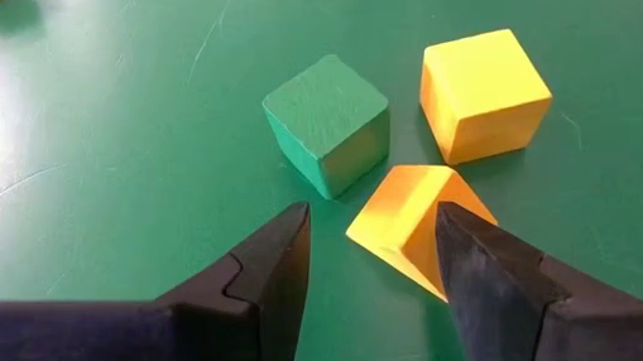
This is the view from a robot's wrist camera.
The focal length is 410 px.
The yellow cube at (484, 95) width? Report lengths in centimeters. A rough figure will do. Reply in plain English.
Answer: The real width of the yellow cube at (484, 95) is roughly 4 cm.
